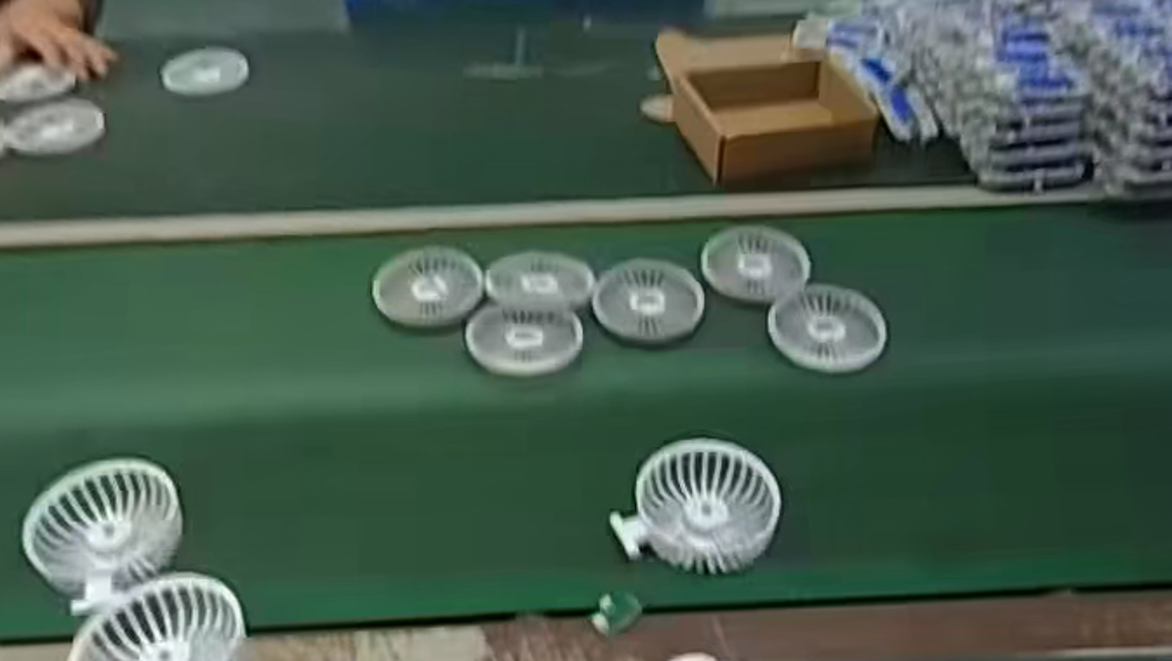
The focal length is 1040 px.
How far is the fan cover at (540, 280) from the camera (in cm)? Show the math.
Endpoints: (484, 276), (595, 281)
Real size ≈ 9.3 cm
Apparent size = √((595 - 484)² + (281 - 276)²) = 111 px
Distance = focal length × real size / apparent size = 1040 × 9.3 / 111 = 87.1 cm
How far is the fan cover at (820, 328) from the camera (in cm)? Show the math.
Endpoints: (767, 328), (887, 328)
Real size ≈ 9.6 cm
Apparent size = 887 - 767 = 120 px
Distance = focal length × real size / apparent size = 1040 × 9.6 / 120 = 83.2 cm
